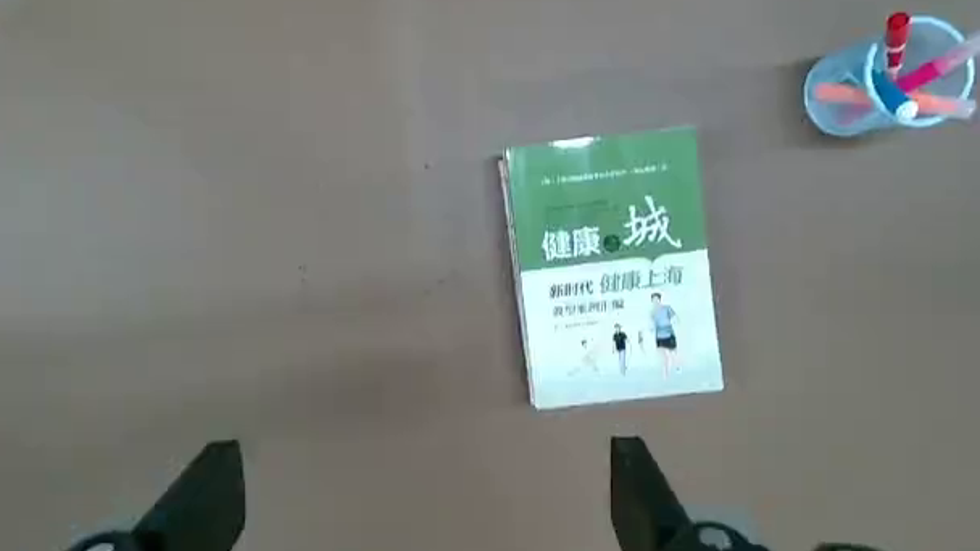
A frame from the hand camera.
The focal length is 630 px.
Input: So is the book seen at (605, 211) left of the fingers, or right of them?
Output: right
Input: wrist cam: the book above or below the jaws' center line, how far
Output: up by 1.8 cm
Input: How much reach is still needed along the approach axis to get level with the book?
Output: 41.2 cm
